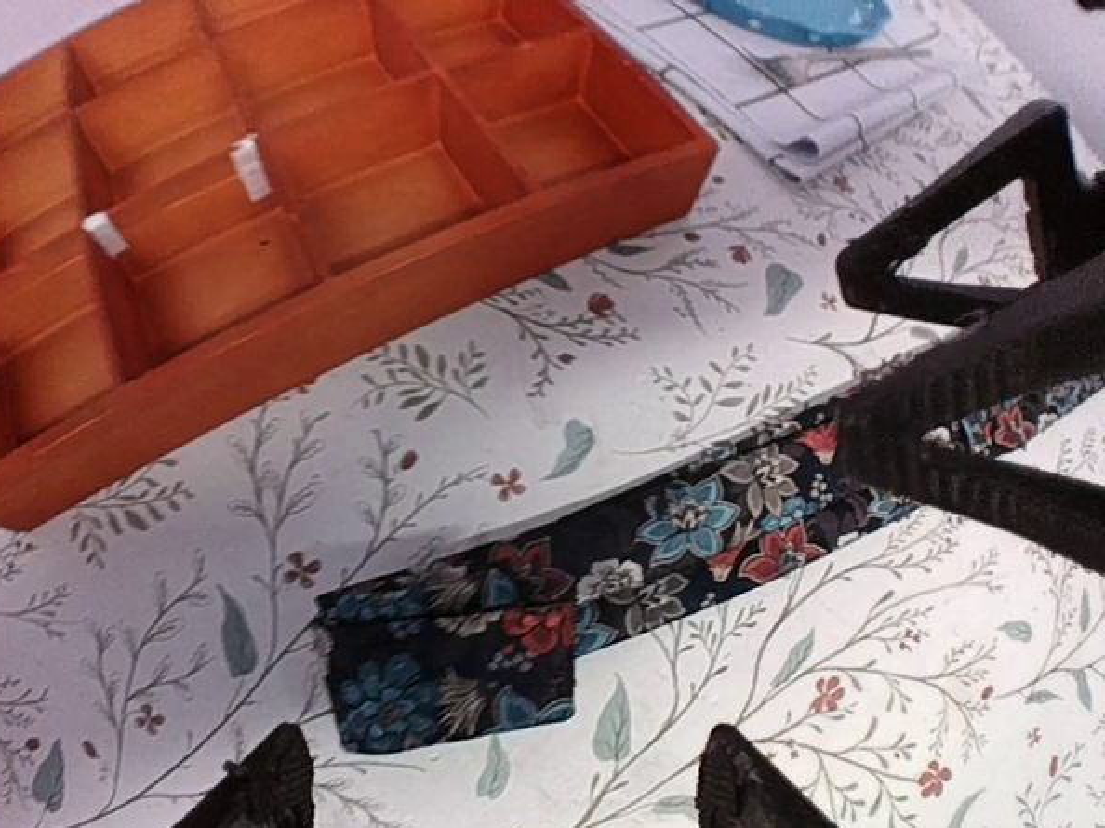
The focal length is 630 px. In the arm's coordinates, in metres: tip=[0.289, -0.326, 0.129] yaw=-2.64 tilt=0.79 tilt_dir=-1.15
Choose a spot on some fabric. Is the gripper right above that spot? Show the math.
Fabric: pixel (454, 650)
Where the gripper would land: (484, 713)
Offset right in the picture ≈ -0.009 m
Offset up in the picture ≈ 0.019 m
Picture right, in the arm's axes = (cos(yaw), sin(yaw)) = (cos(-2.64), sin(-2.64)) = (-0.877, -0.481)
Picture up, in the arm's axes = (-sin(yaw), cos(yaw)) = (0.481, -0.877)
Move = offset right * picture right + offset up * picture up = -0.009 * (-0.877, -0.481) + 0.019 * (0.481, -0.877) = (0.017, -0.012) m
New position = tip + move = (0.289, -0.326) + (0.017, -0.012) = (0.306, -0.338) m
Distance to move = sqrt(0.017^2 + (-0.012)^2) = 0.021 m
Lined up (within 0.02 m)? 0.021 >= 0.02, so no
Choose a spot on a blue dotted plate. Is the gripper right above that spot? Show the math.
Blue dotted plate: pixel (800, 26)
Where the gripper would land: (484, 713)
Offset right in the picture ≈ 0.198 m
Offset up in the picture ≈ 0.372 m
Picture right, in the arm's axes = (cos(yaw), sin(yaw)) = (cos(-2.64), sin(-2.64)) = (-0.877, -0.481)
Picture up, in the arm's axes = (-sin(yaw), cos(yaw)) = (0.481, -0.877)
Move = offset right * picture right + offset up * picture up = 0.198 * (-0.877, -0.481) + 0.372 * (0.481, -0.877) = (0.005, -0.421) m
New position = tip + move = (0.289, -0.326) + (0.005, -0.421) = (0.294, -0.747) m
Distance to move = sqrt(0.005^2 + (-0.421)^2) = 0.421 m
Lined up (within 0.02 m)? 0.421 >= 0.02, so no
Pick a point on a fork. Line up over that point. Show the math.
Fork: pixel (789, 73)
Where the gripper would land: (484, 713)
Offset right in the picture ≈ 0.188 m
Offset up in the picture ≈ 0.341 m
Picture right, in the arm's axes = (cos(yaw), sin(yaw)) = (cos(-2.64), sin(-2.64)) = (-0.877, -0.481)
Picture up, in the arm's axes = (-sin(yaw), cos(yaw)) = (0.481, -0.877)
Move = offset right * picture right + offset up * picture up = 0.188 * (-0.877, -0.481) + 0.341 * (0.481, -0.877) = (-0.001, -0.389) m
New position = tip + move = (0.289, -0.326) + (-0.001, -0.389) = (0.288, -0.715) m
Distance to move = sqrt((-0.001)^2 + (-0.389)^2) = 0.389 m
Lined up before moving (within 0.02 m)? 0.389 >= 0.02, so no
